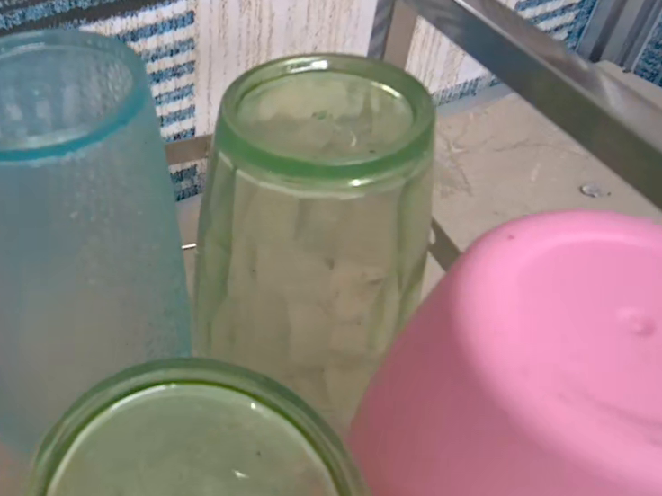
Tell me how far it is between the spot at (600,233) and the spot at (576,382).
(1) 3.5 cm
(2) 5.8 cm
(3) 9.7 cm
1

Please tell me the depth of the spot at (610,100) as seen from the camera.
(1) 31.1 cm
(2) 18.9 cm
2

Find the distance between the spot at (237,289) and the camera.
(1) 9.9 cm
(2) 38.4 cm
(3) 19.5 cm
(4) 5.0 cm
3

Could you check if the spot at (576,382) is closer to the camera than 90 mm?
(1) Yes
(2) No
2

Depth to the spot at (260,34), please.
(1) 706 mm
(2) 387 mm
2

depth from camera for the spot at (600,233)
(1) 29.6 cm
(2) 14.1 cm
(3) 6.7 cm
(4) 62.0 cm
2

